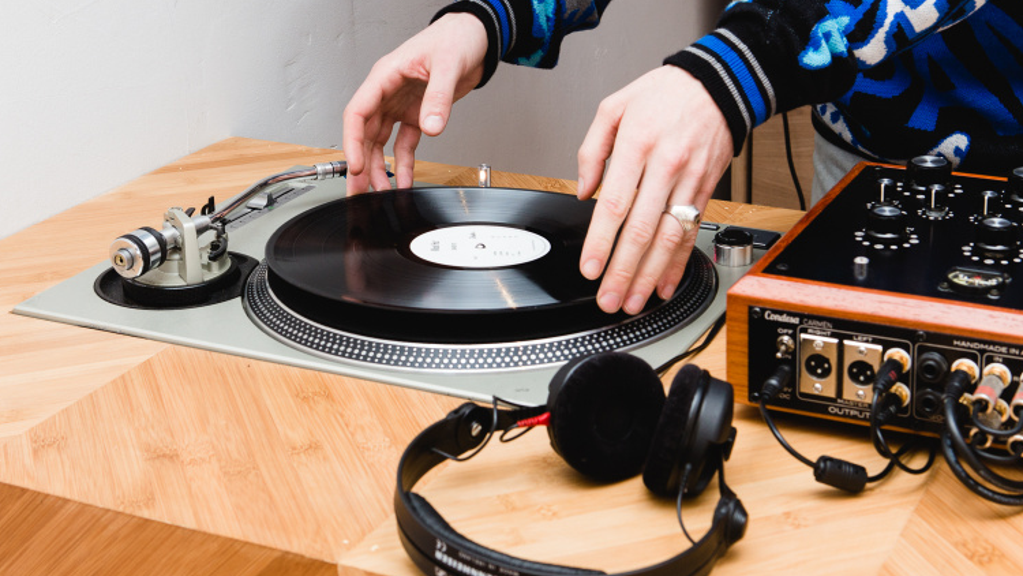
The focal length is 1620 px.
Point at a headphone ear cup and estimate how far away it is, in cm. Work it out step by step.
Location: (604, 414)
Edges: (595, 479), (614, 351)
Size in the image = √((614 − 595)² + (479 − 351)²) = 129 px
Physical size ≈ 7.5 cm
Distance = focal length × physical size / size in the image = 1620 × 7.5 / 129 = 94.2 cm
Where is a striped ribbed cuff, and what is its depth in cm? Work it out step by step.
Location: (730, 81)
Edges: (700, 40), (760, 123)
Size in the image = √((760 − 700)² + (123 − 40)²) = 102 px
Physical size ≈ 7.0 cm
Distance = focal length × physical size / size in the image = 1620 × 7.0 / 102 = 111.2 cm
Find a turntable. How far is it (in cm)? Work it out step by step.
Location: (392, 287)
Edges: (15, 309), (724, 292)
Size in the image = √((724 − 15)² + (309 − 292)²) = 709 px
Physical size ≈ 51.5 cm
Distance = focal length × physical size / size in the image = 1620 × 51.5 / 709 = 117.7 cm
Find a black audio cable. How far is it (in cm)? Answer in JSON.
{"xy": [977, 464], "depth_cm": 91.4}
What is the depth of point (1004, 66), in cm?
132.7
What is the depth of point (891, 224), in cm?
105.3
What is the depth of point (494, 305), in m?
1.089
